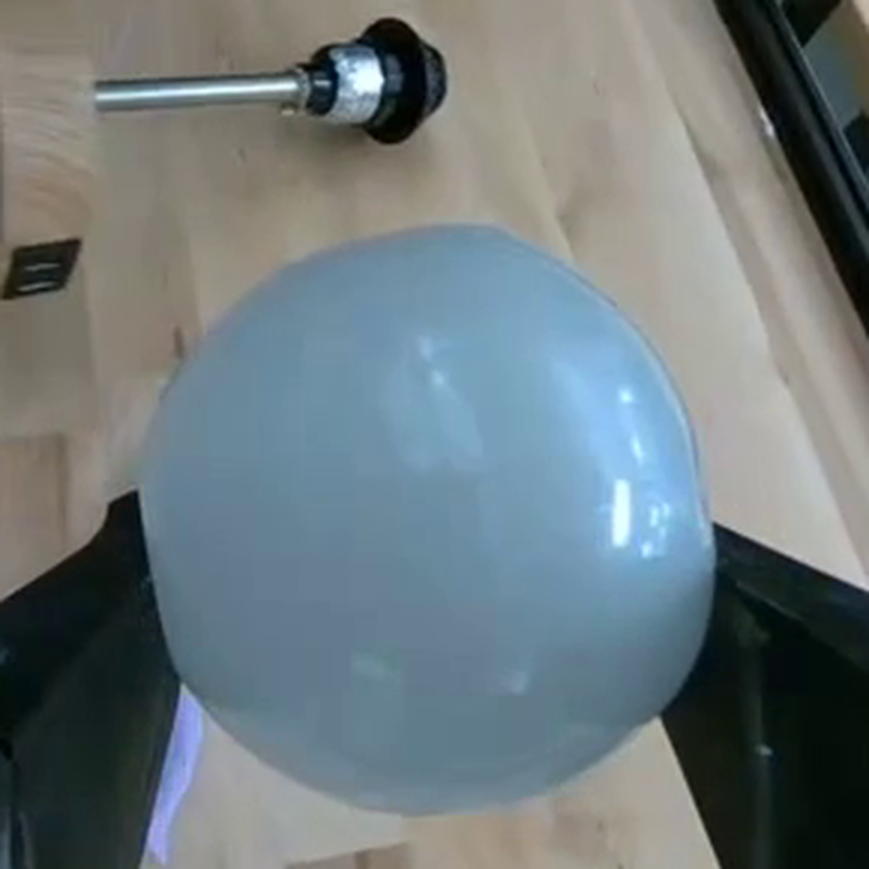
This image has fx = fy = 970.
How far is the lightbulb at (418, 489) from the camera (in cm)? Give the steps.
Real size ≈ 5.3 cm
Edge pixels: (365, 240), (486, 803)
Size in pixels = sqrt((486 - 365)^2 + (803 - 240)^2) = 576 px
Distance = focal length * real size / size in pixels = 970 * 5.3 / 576 = 8.9 cm
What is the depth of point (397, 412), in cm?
8.3
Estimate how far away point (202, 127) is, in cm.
43.7
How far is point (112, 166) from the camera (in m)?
0.42
